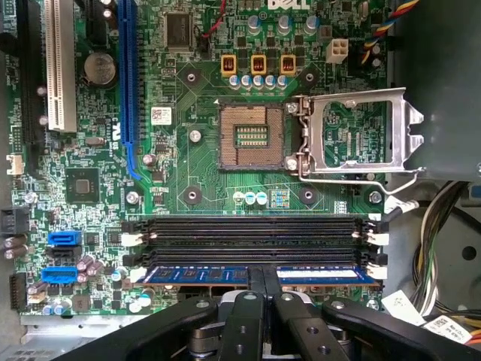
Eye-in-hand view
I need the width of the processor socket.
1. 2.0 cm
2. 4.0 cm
2
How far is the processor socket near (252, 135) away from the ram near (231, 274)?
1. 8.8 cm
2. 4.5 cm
1
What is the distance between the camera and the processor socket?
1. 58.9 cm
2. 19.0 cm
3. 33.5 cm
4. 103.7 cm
2
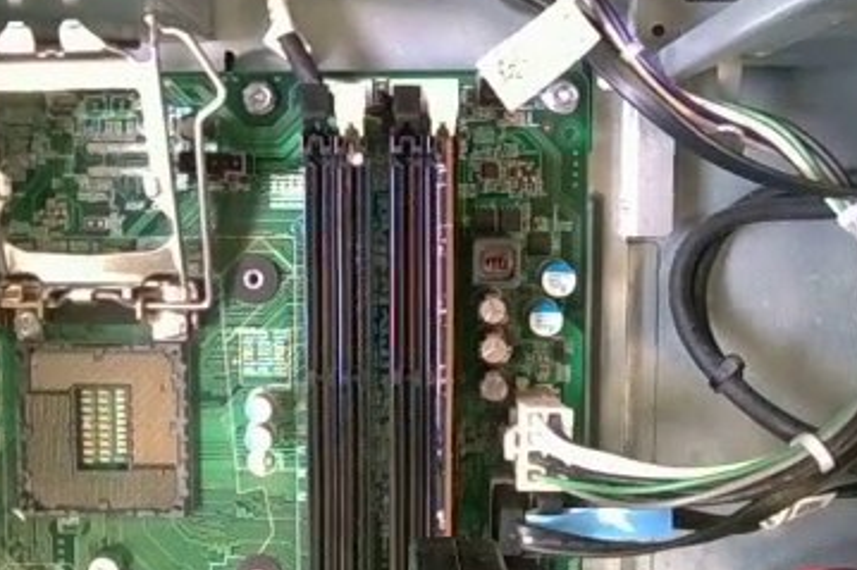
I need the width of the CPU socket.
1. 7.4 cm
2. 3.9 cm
2
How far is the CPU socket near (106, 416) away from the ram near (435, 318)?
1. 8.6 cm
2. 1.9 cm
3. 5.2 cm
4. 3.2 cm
1
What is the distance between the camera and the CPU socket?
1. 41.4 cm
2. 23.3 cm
2
